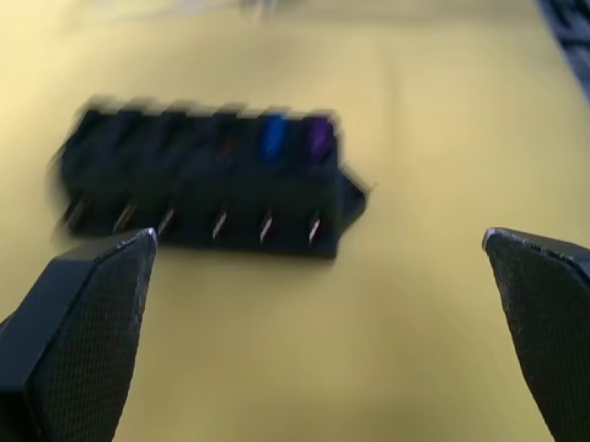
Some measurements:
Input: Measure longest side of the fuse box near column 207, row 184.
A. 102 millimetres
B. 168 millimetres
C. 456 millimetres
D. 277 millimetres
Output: A
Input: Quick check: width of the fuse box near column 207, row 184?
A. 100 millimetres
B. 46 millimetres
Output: B
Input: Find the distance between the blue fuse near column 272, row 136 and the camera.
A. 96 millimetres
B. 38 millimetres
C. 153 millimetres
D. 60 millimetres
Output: C
